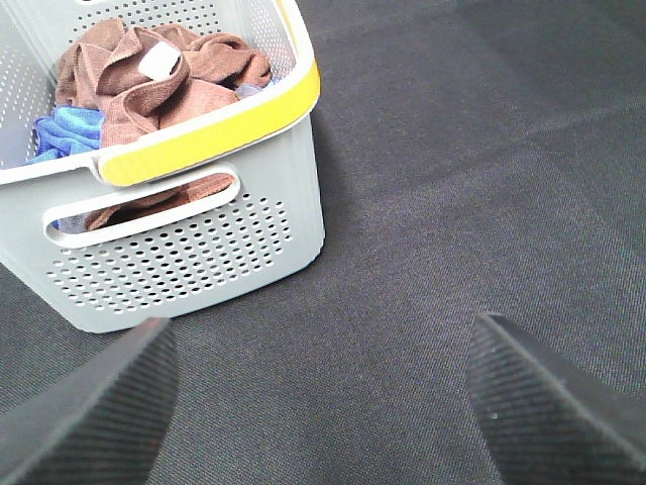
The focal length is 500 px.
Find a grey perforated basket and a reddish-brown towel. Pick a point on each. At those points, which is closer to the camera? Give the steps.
Grey perforated basket: pixel (192, 252), depth: about 36.7 cm
Reddish-brown towel: pixel (150, 76), depth: about 45.1 cm
Comparison: 36.7 < 45.1
Closer to the camera: grey perforated basket
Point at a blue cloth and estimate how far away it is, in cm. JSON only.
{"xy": [66, 132], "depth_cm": 47.5}
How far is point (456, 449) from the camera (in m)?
0.335
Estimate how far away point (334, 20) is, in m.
0.719
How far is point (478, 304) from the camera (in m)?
0.401
